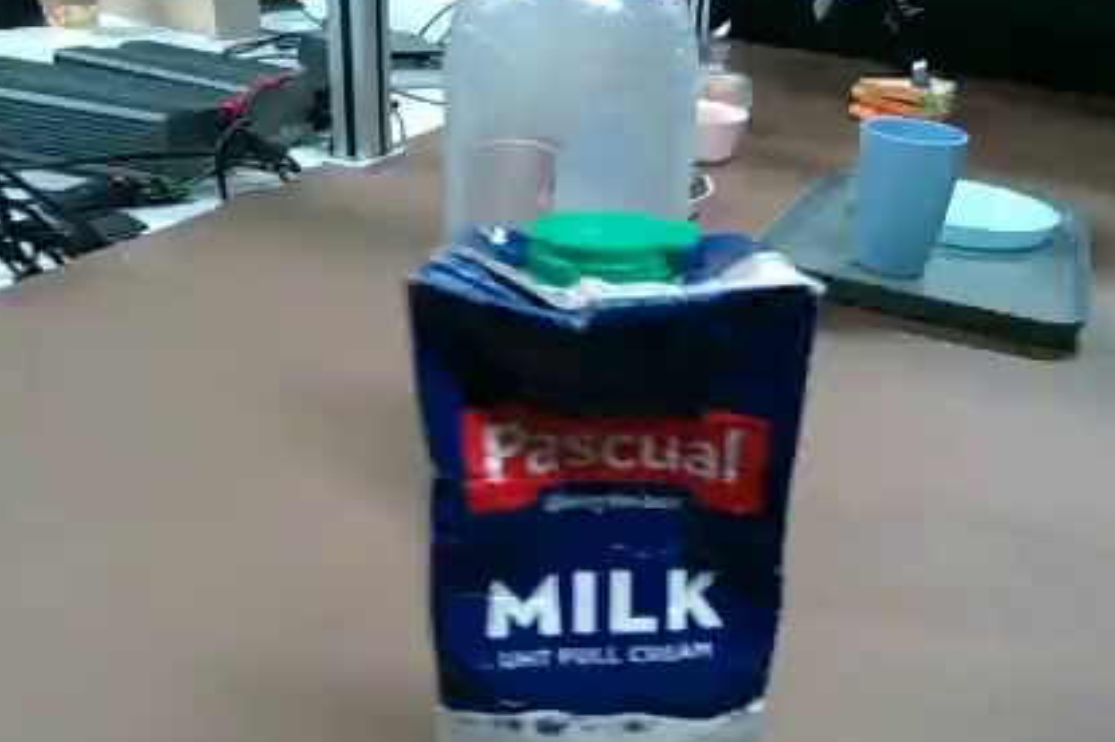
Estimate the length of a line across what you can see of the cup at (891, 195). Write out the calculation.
Actual size: about 6.7 cm
Endpoints: (856, 190), (947, 205)
Size in pixels = sqrt((947 - 856)^2 + (205 - 190)^2) = 92 px
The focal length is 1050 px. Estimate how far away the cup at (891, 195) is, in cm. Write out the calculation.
Distance from the camera = focal length * actual size / size in pixels = 1050 * 6.7 / 92 = 76.5 cm
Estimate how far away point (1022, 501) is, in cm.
52.7
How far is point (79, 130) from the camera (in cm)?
81.9
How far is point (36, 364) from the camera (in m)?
0.54
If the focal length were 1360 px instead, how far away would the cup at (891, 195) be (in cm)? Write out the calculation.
Distance from the camera = focal length * actual size / size in pixels = 1360 * 6.7 / 92 = 99.0 cm
